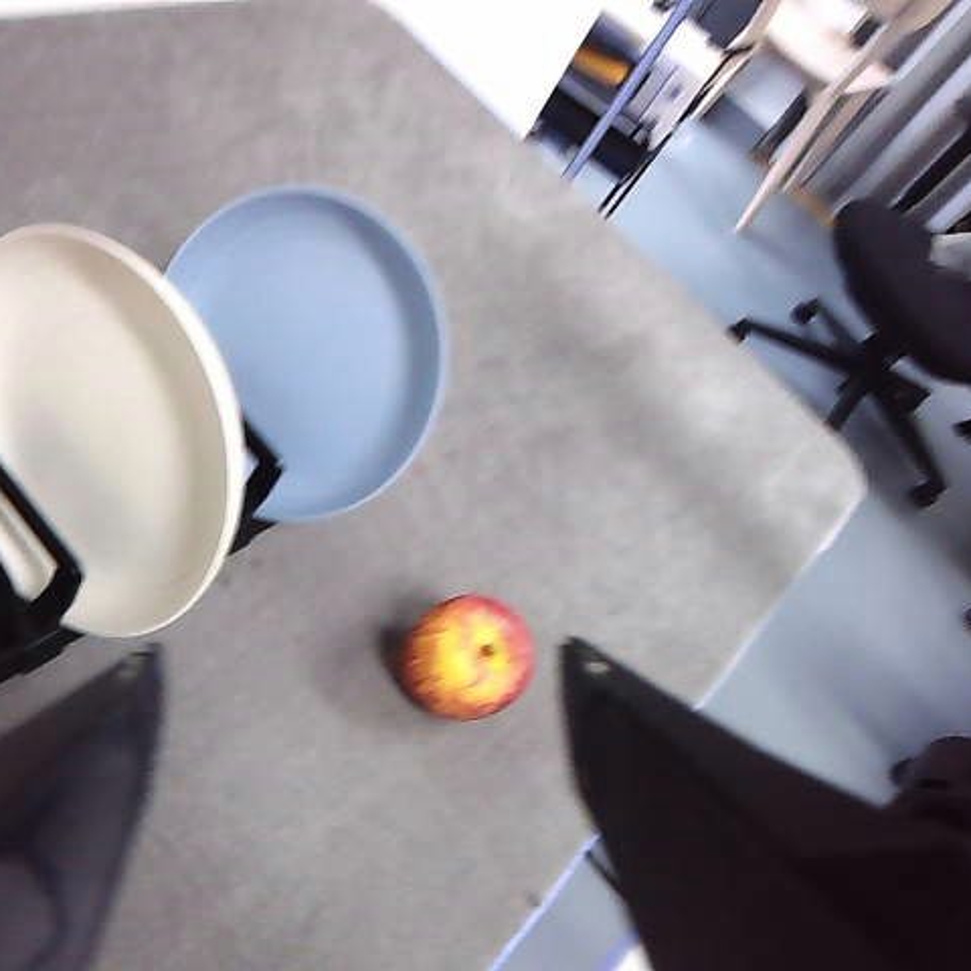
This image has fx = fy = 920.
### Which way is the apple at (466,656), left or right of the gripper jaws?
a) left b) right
b

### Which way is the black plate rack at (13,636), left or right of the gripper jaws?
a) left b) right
a

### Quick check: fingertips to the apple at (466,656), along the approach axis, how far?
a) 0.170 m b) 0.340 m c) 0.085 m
b

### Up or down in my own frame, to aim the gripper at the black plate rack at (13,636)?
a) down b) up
a

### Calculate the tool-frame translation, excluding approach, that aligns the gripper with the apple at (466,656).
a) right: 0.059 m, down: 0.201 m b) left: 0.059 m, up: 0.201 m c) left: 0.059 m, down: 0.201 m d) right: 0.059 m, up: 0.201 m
a

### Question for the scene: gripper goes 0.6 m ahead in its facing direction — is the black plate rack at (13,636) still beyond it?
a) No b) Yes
a

